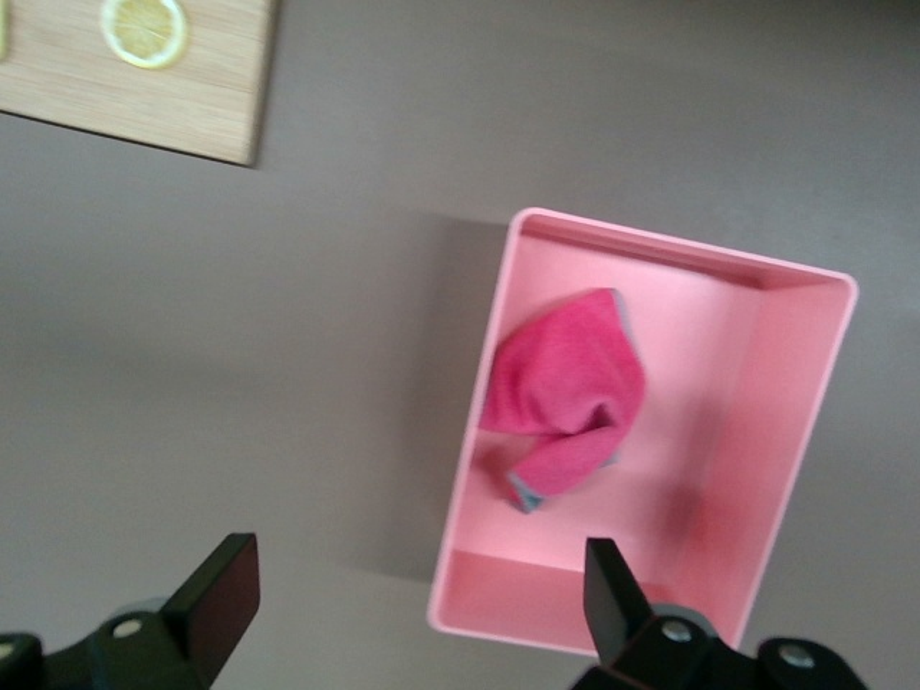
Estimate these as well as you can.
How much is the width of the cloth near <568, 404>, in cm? Approximately 14.5 cm.
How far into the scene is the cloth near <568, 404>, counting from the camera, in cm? I'd estimate 44.1 cm.
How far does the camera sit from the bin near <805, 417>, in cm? Estimated at 40.4 cm.
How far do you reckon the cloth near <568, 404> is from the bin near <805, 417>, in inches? Somewhere around 6.7 in.
